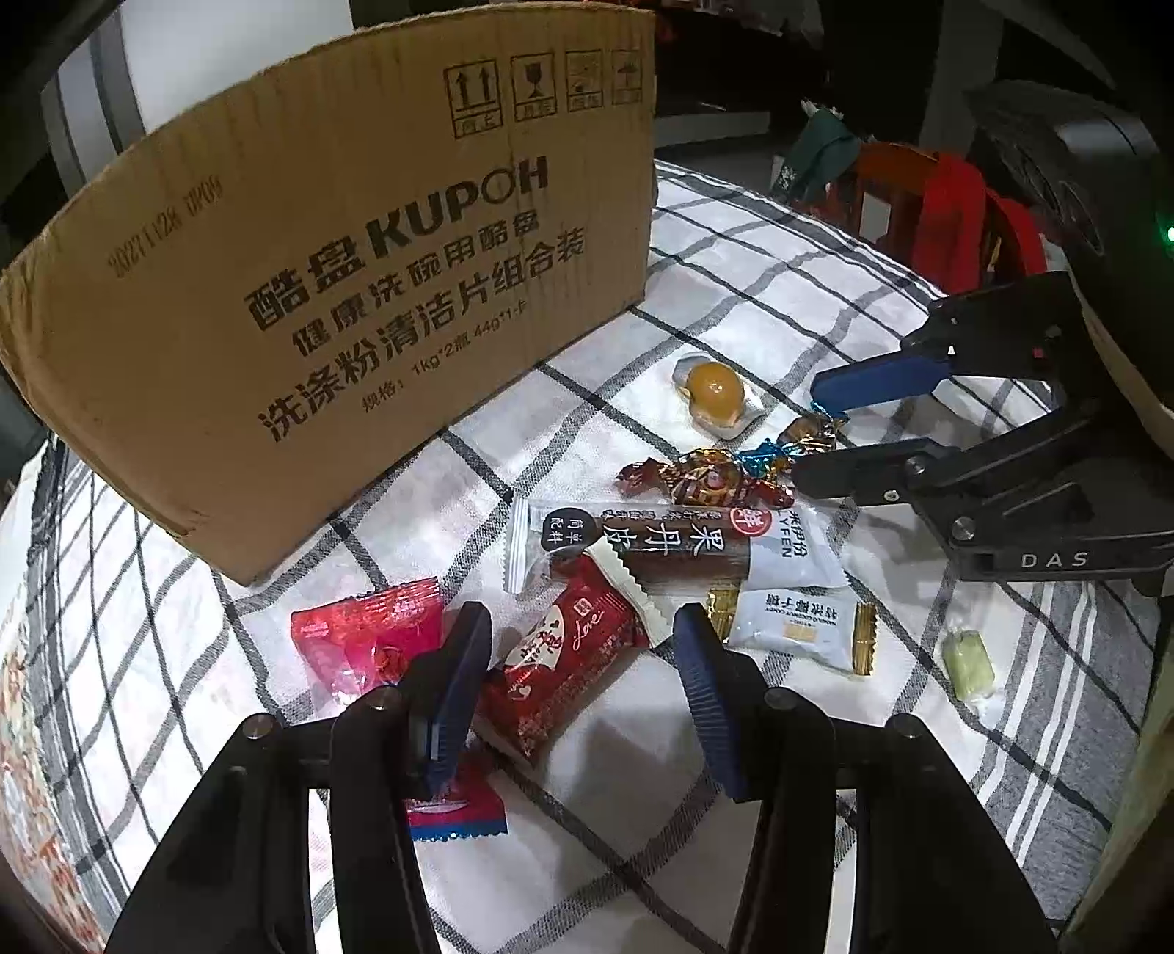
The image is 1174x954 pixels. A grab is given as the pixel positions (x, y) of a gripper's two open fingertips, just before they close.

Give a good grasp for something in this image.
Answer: [[644, 413], [771, 385]]

